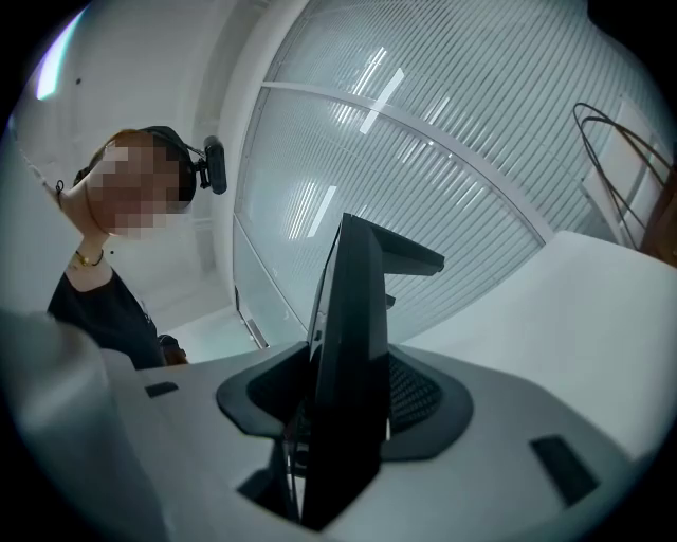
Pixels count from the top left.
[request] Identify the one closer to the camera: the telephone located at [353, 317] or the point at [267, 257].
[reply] The telephone located at [353, 317].
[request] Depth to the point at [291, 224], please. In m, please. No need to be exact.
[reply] 0.78 m.
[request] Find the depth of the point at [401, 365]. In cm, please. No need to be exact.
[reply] 8 cm.
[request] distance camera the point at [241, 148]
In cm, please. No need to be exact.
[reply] 92 cm.
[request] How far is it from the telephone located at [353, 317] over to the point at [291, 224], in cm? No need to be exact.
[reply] 77 cm.
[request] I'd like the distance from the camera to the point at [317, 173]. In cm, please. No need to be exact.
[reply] 59 cm.
